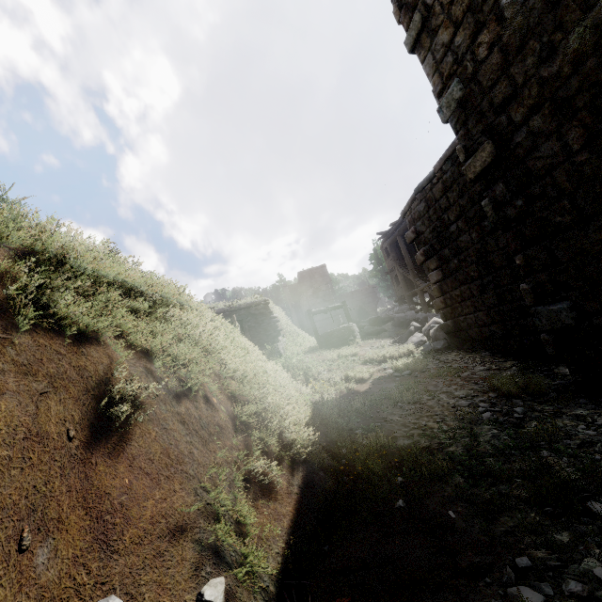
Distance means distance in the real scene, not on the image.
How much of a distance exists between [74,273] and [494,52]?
6.19 metres

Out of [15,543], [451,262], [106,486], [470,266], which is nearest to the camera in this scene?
[15,543]

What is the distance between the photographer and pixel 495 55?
4496 millimetres

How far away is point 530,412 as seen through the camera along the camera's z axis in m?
4.41

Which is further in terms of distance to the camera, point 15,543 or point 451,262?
point 451,262

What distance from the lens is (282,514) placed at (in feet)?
8.38

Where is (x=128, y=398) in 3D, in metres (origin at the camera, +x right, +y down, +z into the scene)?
(-1.18, 0.66, 2.05)

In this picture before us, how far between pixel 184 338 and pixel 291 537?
6.63 feet

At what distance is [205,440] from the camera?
2486 mm

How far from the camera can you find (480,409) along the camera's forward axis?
4.68 m

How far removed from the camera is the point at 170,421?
7.54 feet

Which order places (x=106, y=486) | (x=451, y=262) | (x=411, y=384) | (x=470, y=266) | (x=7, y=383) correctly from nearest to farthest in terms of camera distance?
(x=7, y=383)
(x=106, y=486)
(x=411, y=384)
(x=470, y=266)
(x=451, y=262)

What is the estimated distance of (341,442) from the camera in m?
4.24

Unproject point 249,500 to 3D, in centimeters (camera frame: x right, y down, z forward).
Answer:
(-40, 156, 235)

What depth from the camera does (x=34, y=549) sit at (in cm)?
129

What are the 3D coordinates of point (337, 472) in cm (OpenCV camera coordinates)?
(43, 206, 361)

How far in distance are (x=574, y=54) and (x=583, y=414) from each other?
4.52 meters

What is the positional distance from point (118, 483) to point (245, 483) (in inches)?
44.5

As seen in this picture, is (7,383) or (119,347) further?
(119,347)

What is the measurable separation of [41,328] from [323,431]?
343 cm

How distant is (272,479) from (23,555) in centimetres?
179

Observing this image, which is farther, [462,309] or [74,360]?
[462,309]

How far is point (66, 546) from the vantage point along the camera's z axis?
4.58 feet
